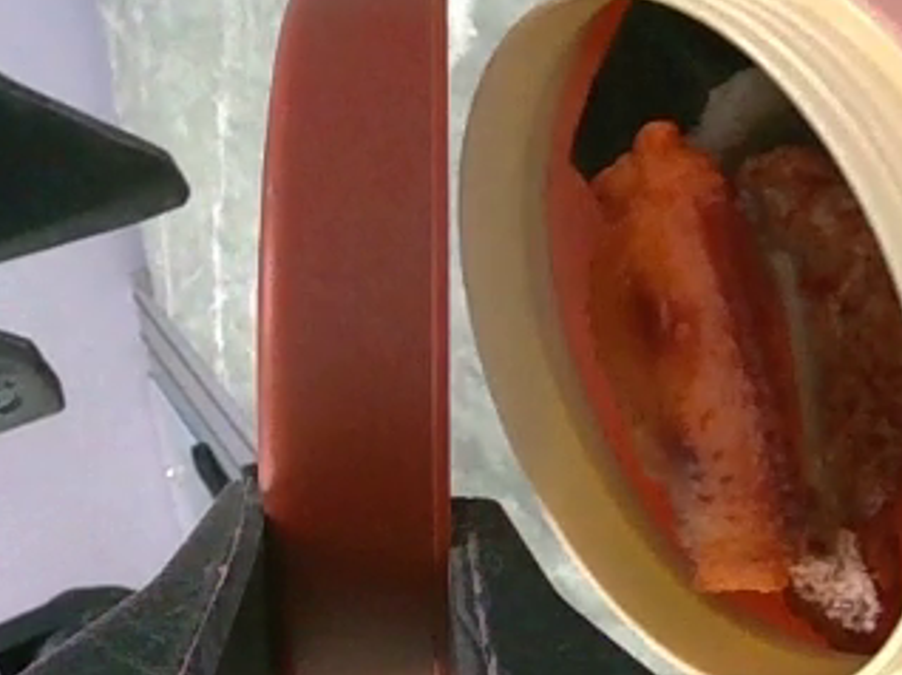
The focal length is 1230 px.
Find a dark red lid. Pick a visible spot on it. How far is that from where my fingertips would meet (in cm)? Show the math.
Where the fingertips would meet: at (380, 512), depth ≈ 14.9 cm
Dark red lid: at (353, 250), depth ≈ 12.5 cm
Ahead = object depth - fingertip depth = 12.5 - 14.9 = -2.4 cm
Right of the fingertips ≈ -0.2 cm
Down from the fingertips ≈ -2.9 cm
Total distance = sqrt(ahead^2 + right^2 + down^2) = sqrt((-2.4)^2 + (-0.2)^2 + (-2.9)^2) = 3.8 cm
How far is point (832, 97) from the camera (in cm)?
14.0
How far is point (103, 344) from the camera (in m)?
0.78
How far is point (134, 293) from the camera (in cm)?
77.5
